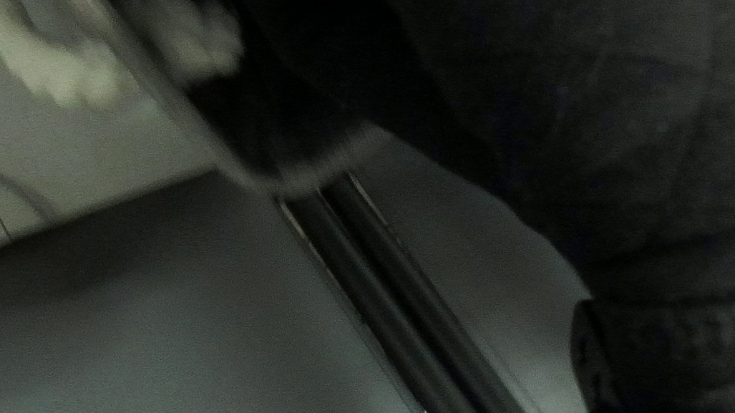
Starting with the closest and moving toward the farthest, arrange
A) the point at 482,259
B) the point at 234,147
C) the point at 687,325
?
the point at 687,325
the point at 234,147
the point at 482,259

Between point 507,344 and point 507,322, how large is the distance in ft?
0.044

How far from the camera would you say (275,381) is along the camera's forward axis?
13.91 inches

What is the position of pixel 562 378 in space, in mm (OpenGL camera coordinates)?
(98, -86, -367)

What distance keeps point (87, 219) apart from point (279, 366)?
5.45 inches

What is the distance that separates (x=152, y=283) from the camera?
386 mm

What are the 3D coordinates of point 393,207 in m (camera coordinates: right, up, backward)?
(0.015, -0.001, -0.434)

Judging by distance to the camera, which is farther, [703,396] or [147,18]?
[147,18]

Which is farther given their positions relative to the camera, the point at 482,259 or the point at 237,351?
the point at 482,259

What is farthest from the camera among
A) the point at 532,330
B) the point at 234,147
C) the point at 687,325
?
the point at 532,330

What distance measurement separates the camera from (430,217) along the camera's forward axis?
0.431 metres

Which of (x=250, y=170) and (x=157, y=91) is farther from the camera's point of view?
(x=250, y=170)

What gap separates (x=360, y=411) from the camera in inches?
13.52

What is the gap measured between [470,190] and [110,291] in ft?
0.677

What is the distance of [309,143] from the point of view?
255mm

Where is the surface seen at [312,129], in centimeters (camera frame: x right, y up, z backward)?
(-1.8, 2.5, -25.5)

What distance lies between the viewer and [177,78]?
0.231 meters

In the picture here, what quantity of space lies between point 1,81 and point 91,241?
0.104 m

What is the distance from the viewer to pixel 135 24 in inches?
8.83

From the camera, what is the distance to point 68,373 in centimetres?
35.5

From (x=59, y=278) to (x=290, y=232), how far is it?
119mm

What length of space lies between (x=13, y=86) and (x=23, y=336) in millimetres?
120

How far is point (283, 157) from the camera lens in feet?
0.838
